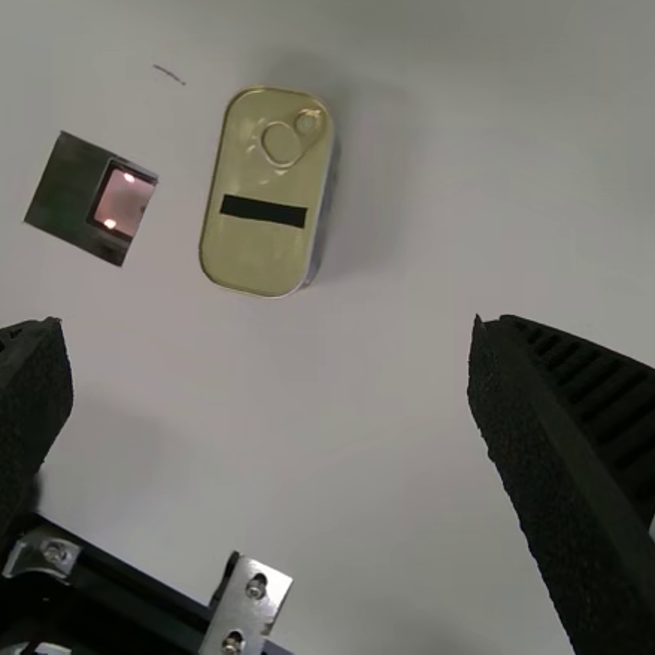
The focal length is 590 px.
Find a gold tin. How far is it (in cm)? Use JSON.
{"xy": [272, 185], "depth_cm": 28.5}
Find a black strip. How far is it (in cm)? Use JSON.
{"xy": [236, 206], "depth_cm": 28.7}
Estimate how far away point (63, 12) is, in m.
0.355
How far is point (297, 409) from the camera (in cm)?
33.5
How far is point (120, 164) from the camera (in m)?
0.350
